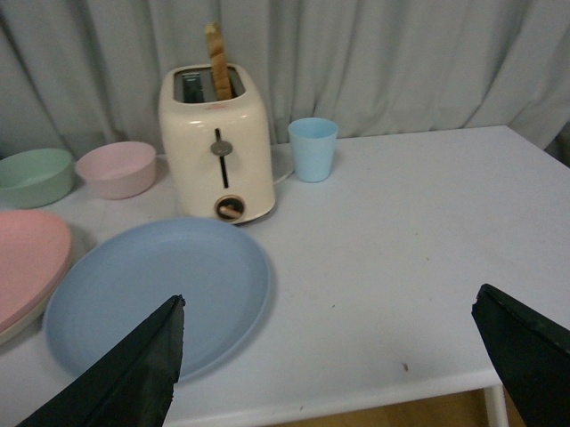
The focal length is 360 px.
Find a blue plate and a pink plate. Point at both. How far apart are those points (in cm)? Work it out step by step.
Blue plate: pixel (207, 261), depth ≈ 43.7 cm
Pink plate: pixel (34, 236), depth ≈ 46.0 cm
Gap in the image plane ≈ 23.5 cm
Depth gap = 46.0 - 43.7 = 2.3 cm
Distance = √(gap in the image plane² + depth gap²) = √(23.5² + 2.3²) = 23.6 cm
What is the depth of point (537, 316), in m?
0.082
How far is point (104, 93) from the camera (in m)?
0.552
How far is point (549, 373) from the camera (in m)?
0.074
